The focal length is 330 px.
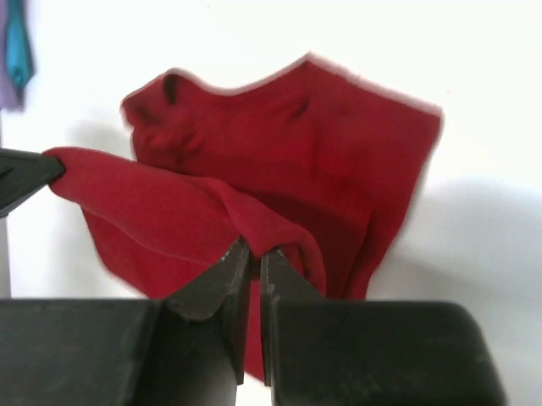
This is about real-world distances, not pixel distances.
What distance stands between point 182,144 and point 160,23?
0.393 ft

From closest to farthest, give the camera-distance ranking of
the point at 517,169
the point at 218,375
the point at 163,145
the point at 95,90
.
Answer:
the point at 218,375 < the point at 517,169 < the point at 163,145 < the point at 95,90

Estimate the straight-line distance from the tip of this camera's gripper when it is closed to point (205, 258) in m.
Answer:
0.058

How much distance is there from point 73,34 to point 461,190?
46.4 centimetres

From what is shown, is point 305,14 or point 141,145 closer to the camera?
point 305,14

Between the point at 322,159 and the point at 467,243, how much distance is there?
0.106 meters

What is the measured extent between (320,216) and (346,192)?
0.025 metres

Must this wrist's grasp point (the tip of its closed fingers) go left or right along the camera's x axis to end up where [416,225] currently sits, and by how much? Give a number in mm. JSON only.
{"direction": "right", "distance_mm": 97}

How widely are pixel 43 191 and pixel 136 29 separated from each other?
325mm

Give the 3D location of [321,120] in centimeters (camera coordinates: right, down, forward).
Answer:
(3.5, -6.2, 23.4)

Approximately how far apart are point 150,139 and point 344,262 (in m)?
0.225

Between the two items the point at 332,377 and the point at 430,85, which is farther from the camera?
the point at 430,85

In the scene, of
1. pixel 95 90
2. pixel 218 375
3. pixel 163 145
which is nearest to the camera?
pixel 218 375

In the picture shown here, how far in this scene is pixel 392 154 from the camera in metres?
0.210

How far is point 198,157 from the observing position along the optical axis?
0.991 feet

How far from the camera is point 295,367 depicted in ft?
0.105

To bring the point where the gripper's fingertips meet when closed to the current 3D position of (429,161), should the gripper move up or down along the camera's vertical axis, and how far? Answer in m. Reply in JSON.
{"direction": "up", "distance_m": 0.044}

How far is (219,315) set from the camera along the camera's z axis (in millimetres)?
67

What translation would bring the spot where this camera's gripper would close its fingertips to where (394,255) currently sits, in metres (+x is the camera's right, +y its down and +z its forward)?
(0.087, 0.015, 0.068)

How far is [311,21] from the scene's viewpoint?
228mm

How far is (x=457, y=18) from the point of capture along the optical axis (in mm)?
179

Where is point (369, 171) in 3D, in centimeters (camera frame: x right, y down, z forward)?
(6.5, -2.4, 21.9)

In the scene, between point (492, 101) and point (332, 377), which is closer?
point (332, 377)

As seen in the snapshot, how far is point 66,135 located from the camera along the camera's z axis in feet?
1.476

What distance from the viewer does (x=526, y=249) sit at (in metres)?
0.176

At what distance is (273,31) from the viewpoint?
24.6 cm

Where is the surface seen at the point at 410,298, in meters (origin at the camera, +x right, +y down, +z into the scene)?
(0.090, 0.059, 0.215)
